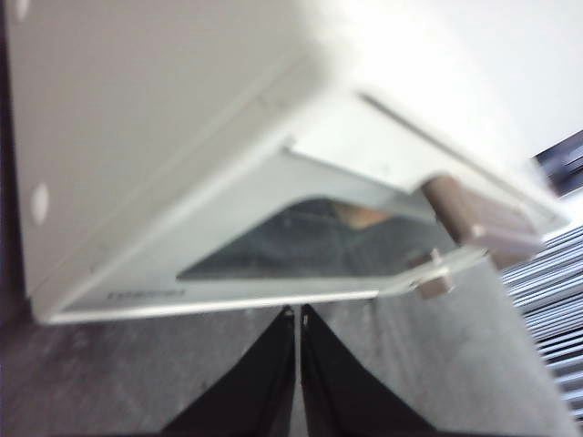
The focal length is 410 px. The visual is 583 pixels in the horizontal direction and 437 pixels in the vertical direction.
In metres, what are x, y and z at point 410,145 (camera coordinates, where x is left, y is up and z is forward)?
(-0.035, 0.023, 0.130)

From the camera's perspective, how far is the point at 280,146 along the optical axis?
0.11 meters

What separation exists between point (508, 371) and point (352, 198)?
0.67 meters

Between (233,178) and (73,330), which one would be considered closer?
(233,178)

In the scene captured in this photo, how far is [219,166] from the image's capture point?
0.365 feet

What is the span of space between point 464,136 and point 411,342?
0.40 meters

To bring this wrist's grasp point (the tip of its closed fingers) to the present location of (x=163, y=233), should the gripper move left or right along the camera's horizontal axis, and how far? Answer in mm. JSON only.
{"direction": "left", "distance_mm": 45}

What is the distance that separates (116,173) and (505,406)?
0.65 metres

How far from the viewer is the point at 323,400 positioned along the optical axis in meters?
0.07

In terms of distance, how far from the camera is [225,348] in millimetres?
289

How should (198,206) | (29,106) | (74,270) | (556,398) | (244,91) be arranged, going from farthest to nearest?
(556,398) → (29,106) → (74,270) → (198,206) → (244,91)

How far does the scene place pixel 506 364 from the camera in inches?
27.37

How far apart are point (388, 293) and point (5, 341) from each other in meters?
0.34

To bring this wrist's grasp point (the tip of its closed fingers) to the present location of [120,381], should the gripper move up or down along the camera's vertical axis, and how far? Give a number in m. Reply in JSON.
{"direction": "down", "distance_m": 0.062}

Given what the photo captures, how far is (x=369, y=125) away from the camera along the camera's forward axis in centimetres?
11.1

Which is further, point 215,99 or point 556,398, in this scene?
point 556,398

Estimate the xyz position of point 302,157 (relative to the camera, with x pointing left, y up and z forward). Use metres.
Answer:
(-0.001, 0.018, 0.119)

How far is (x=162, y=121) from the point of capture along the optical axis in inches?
4.92

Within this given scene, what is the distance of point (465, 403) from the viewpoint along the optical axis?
0.52 metres

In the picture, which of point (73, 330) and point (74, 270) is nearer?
point (74, 270)

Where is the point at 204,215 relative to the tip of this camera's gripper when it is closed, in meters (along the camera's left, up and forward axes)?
(0.031, 0.028, 0.003)

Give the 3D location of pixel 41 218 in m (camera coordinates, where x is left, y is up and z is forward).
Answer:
(0.111, 0.000, 0.179)

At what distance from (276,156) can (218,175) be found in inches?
0.67

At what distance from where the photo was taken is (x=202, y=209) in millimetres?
131

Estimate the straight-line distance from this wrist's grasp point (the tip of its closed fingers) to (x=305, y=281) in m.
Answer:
0.15

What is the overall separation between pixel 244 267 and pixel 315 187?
0.09 m

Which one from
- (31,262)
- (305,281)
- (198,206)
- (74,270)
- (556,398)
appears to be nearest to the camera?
(198,206)
